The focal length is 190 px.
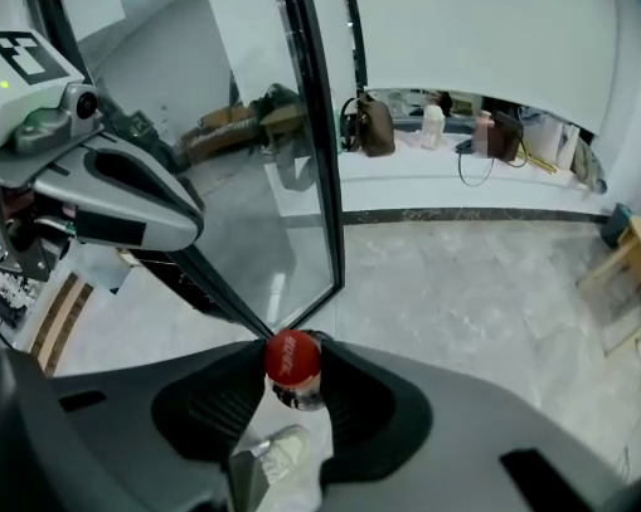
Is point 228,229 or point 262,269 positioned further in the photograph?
point 262,269

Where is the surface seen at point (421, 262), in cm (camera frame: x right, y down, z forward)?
(48.3, 3.2, 87.8)

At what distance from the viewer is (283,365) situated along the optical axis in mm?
93

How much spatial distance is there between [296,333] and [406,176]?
937 millimetres

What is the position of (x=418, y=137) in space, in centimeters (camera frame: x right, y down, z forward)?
(50.3, -57.6, 81.5)

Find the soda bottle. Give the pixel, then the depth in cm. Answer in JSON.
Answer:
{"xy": [292, 356], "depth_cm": 9.6}

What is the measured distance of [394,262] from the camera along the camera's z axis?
899 mm

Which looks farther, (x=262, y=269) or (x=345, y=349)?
(x=262, y=269)

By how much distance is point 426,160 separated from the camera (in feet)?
2.48

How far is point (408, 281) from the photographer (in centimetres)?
82.8

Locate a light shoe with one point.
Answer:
(277, 453)

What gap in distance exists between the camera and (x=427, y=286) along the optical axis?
2.618 ft

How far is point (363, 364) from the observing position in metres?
0.07

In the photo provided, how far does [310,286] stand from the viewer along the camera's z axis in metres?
0.68

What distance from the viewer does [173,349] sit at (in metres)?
0.72

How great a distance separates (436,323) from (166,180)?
2.887ft

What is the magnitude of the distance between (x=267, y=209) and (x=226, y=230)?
9.7cm

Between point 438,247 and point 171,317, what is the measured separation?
147.2cm

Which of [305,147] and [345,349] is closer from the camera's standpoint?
[345,349]
